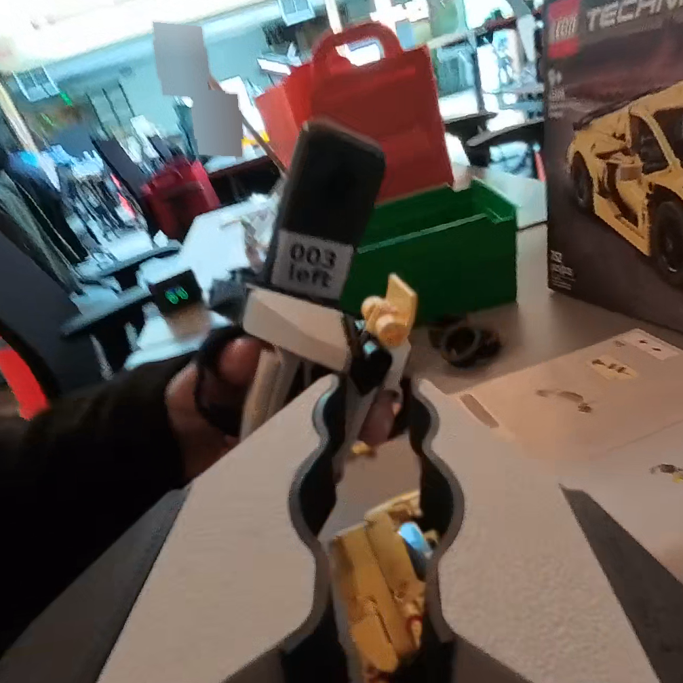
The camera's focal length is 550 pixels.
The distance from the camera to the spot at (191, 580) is 74 mm.
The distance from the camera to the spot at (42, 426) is 323 mm.
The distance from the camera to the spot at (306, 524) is 92 mm.
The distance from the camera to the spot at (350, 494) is 385 mm.
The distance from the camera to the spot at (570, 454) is 349 mm.
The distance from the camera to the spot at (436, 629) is 65 mm.
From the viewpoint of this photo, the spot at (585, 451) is 347 mm away.
